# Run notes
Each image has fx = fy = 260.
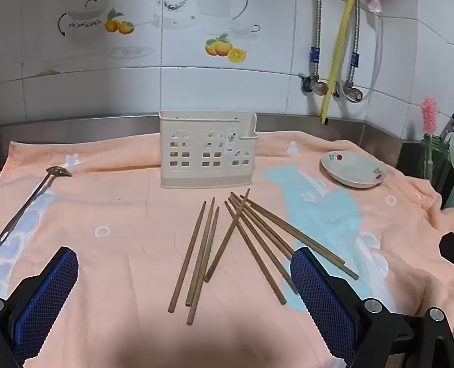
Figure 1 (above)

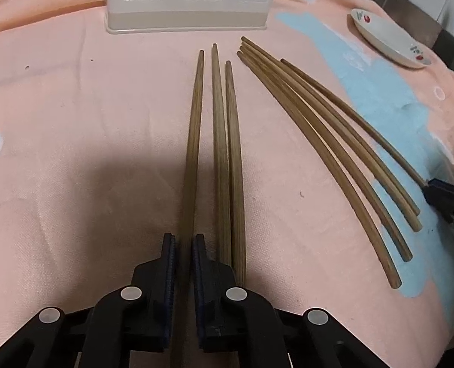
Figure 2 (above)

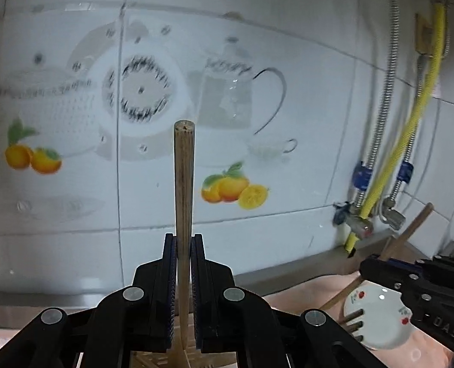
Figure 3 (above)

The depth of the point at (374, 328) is 43.9 centimeters.
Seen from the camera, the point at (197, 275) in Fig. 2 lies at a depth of 9.2 centimeters.
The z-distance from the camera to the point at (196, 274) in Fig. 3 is 9.3 centimeters.
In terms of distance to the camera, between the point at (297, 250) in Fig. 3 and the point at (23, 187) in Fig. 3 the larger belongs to the point at (297, 250) in Fig. 3.
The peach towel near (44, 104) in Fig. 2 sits 15.0 centimeters from the camera.
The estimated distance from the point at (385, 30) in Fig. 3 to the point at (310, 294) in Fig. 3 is 52.1 centimeters.
